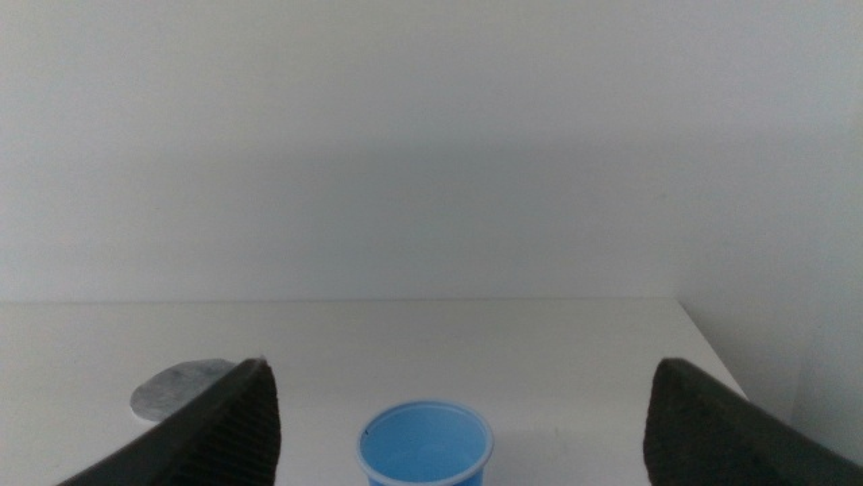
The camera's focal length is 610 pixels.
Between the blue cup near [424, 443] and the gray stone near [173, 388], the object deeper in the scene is the gray stone.
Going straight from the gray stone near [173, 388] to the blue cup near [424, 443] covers 10.5 inches.
